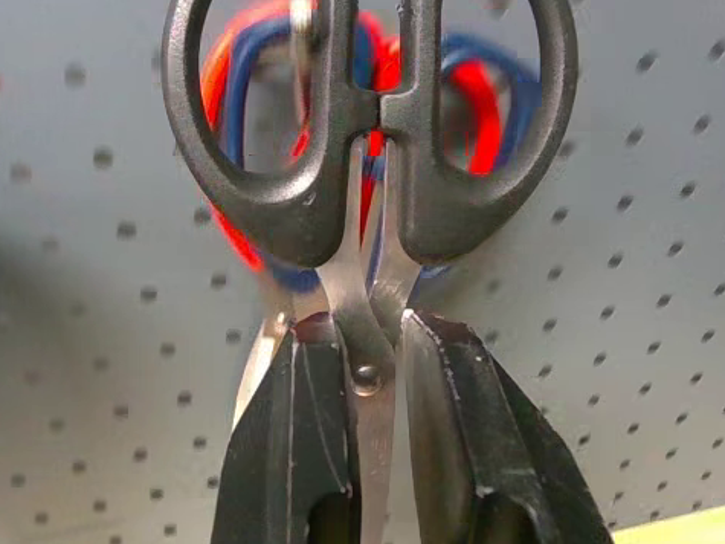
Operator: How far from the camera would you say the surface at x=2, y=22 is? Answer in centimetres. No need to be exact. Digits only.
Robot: 16
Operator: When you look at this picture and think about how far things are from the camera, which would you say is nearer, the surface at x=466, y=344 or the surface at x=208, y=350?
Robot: surface at x=466, y=344
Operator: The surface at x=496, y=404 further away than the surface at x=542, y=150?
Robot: No.
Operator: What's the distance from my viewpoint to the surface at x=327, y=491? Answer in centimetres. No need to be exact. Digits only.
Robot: 6
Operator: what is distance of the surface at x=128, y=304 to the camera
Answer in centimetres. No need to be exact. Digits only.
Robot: 21
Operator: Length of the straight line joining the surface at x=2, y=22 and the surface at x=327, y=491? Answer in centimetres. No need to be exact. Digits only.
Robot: 16
